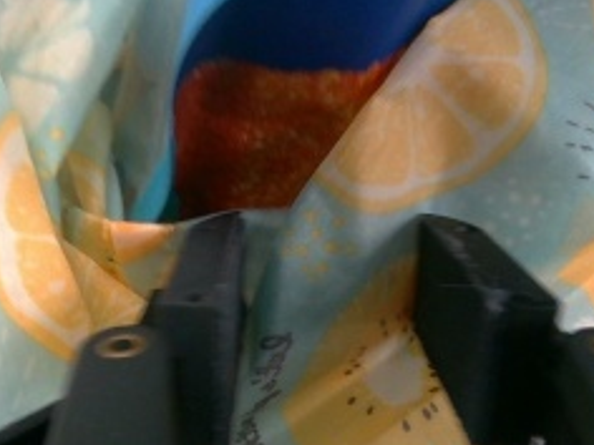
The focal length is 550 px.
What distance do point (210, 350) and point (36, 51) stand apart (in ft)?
0.22

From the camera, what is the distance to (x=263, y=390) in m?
0.10

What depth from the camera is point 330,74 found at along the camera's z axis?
0.10 metres

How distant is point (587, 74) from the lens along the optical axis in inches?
4.10

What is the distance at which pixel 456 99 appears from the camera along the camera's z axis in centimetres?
10.4

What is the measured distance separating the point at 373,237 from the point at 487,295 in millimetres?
28

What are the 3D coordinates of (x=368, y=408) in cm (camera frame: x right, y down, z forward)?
(1.3, 3.3, 9.6)

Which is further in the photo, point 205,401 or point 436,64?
point 436,64

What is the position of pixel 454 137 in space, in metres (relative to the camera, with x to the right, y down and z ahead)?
(0.028, -0.015, 0.099)

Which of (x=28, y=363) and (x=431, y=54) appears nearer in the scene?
(x=28, y=363)

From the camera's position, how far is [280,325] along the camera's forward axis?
0.315 ft

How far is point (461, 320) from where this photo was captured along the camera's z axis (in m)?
0.08

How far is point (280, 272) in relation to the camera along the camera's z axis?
3.78 inches

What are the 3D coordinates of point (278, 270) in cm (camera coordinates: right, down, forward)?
(-0.3, 0.9, 9.6)

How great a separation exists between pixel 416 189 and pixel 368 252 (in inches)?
0.56

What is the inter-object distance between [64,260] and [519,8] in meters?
0.09

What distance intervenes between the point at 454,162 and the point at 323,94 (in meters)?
0.03

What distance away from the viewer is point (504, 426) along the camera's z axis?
7.4 cm

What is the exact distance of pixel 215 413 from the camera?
0.237 feet

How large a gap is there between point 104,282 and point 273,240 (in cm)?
3.1
